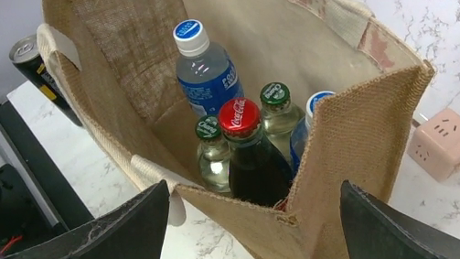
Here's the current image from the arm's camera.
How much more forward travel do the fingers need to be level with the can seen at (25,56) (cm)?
29.7 cm
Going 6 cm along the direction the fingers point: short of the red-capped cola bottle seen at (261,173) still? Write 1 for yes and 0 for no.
1
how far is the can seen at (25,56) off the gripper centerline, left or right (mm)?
left: 293 mm
